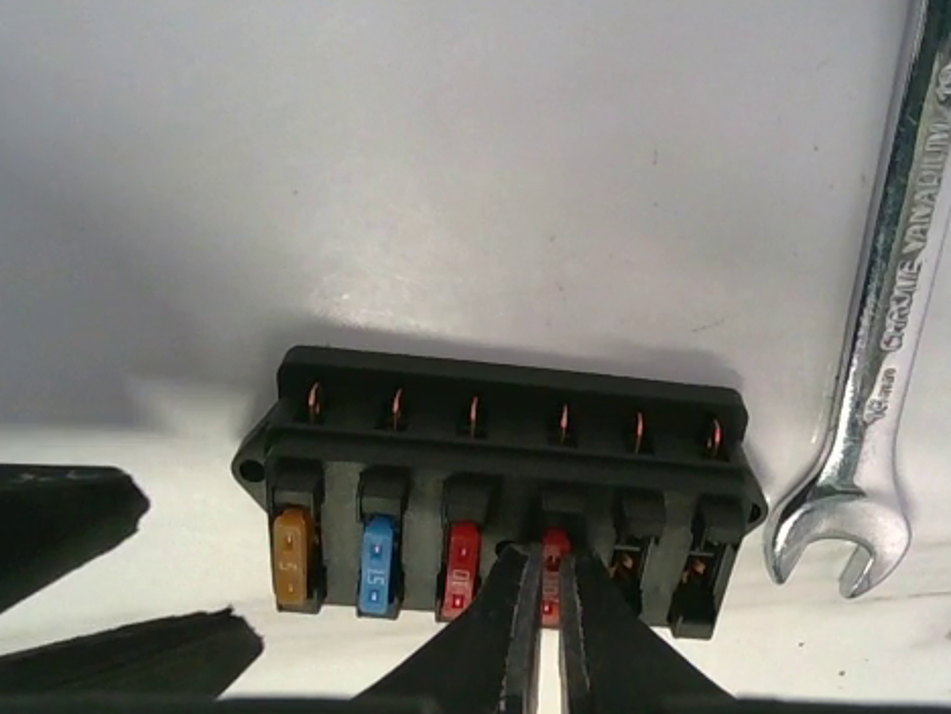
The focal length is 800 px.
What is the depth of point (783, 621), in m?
0.207
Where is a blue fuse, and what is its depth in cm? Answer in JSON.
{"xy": [376, 595], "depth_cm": 15.7}
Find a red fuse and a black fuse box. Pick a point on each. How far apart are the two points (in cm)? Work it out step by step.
Red fuse: at (466, 538), depth ≈ 15.2 cm
Black fuse box: at (389, 466), depth ≈ 14.9 cm
Gap in the image plane ≈ 1.9 cm
Depth gap = 15.2 - 14.9 = 0.3 cm
Total distance = √(gap in the image plane² + depth gap²) = √(1.9² + 0.3²) = 1.9 cm
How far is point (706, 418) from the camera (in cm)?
16.1
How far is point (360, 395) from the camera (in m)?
0.158
